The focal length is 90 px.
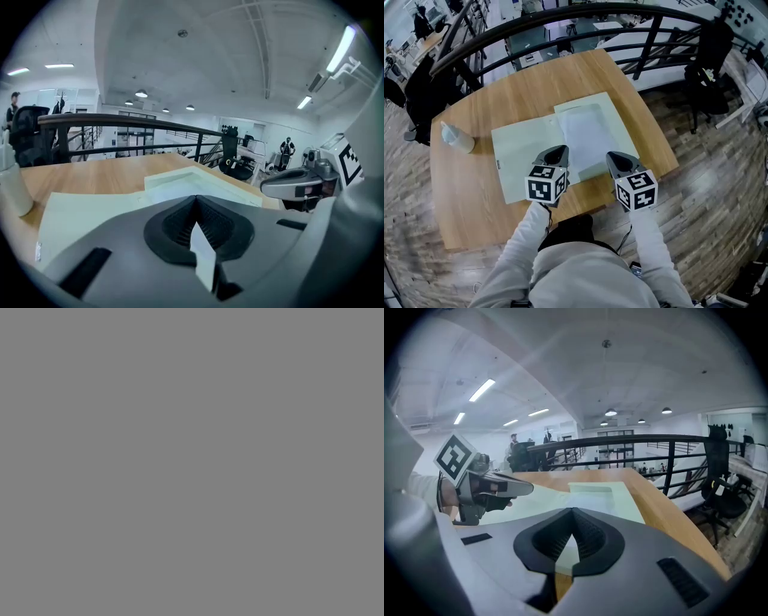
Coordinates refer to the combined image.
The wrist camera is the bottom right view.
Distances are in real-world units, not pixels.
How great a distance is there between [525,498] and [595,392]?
4546mm

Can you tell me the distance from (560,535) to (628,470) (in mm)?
677

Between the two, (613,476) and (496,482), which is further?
(613,476)

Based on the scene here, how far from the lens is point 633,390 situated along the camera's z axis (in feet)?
9.94

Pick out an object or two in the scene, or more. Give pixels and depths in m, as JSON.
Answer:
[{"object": "sheet", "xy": [591, 500], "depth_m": 0.334}]

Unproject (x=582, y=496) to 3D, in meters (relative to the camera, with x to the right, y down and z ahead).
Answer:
(0.031, 0.144, 0.376)

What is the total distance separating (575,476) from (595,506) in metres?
0.35

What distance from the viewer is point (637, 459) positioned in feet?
2.65

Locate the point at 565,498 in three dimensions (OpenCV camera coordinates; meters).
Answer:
(-0.045, 0.159, 0.384)

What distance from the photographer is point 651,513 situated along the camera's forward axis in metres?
0.22

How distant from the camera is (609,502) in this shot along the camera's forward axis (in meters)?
0.30

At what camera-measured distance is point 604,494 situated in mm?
348

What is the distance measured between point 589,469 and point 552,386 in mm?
1813

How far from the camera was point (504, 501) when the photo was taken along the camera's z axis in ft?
0.52

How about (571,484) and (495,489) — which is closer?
(495,489)

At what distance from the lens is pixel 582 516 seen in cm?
7.9

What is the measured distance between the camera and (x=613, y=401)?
12.767ft

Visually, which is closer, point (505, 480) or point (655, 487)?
point (505, 480)
